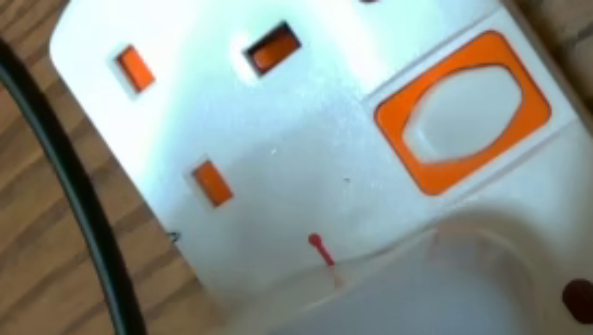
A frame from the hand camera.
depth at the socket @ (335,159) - 0.104 metres.
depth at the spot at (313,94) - 0.103 metres.
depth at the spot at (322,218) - 0.107 metres.
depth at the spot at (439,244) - 0.085 metres.
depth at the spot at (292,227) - 0.110 metres.
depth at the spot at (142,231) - 0.154 metres.
